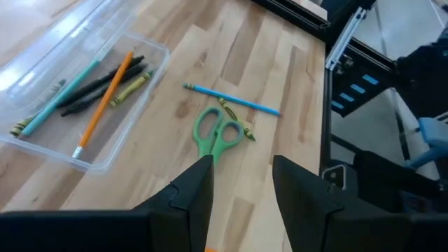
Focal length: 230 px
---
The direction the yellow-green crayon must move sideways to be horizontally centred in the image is right.
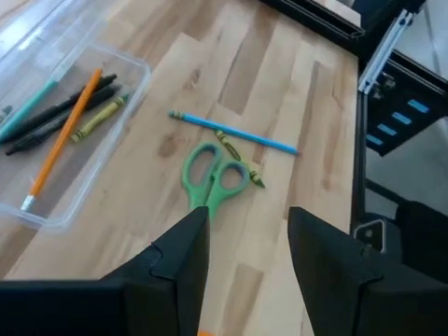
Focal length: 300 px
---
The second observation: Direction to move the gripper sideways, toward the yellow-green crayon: left.
